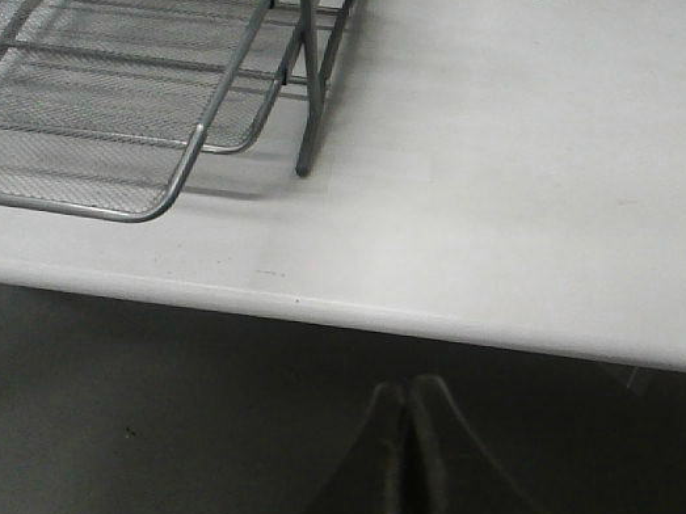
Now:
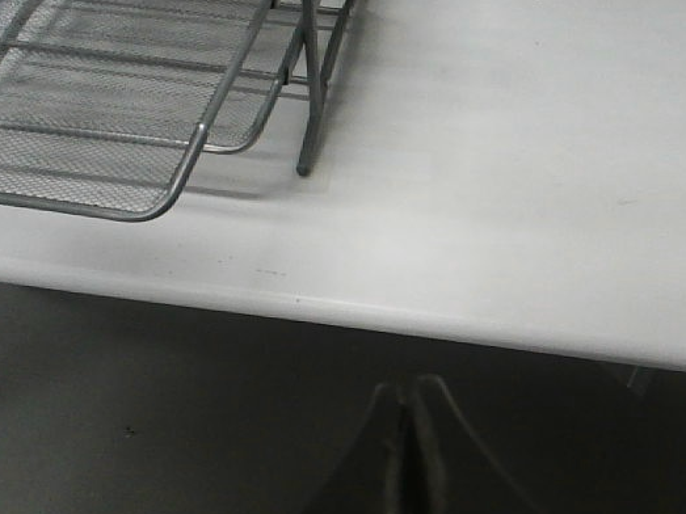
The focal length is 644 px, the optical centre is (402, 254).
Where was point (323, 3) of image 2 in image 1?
[322, 3]
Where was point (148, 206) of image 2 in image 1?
[147, 207]
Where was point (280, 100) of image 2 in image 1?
[279, 100]
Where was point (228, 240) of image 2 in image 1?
[227, 241]
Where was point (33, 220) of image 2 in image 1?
[31, 221]
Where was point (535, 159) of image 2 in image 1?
[535, 159]
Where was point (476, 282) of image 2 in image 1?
[476, 283]
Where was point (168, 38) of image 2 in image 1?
[167, 38]
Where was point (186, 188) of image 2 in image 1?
[185, 188]
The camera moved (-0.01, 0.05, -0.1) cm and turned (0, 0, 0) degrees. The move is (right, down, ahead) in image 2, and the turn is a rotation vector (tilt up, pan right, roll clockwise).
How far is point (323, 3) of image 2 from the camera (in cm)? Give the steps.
Match in image 1: (322, 3)
Lens distortion: small
With the camera's turn undone = (322, 3) rotated by (0, 0, 0) degrees = (322, 3)
Shift in x = 322 - 323 = -1 px, too small to triangulate
Estimated depth ≈ 61.0 cm
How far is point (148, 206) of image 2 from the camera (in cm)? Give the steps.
Match in image 1: (147, 207)
Lens distortion: small
With the camera's turn undone = (147, 207) rotated by (0, 0, 0) degrees = (147, 207)
Shift in x = 147 - 148 = -1 px, too small to triangulate
Estimated depth ≈ 35.5 cm
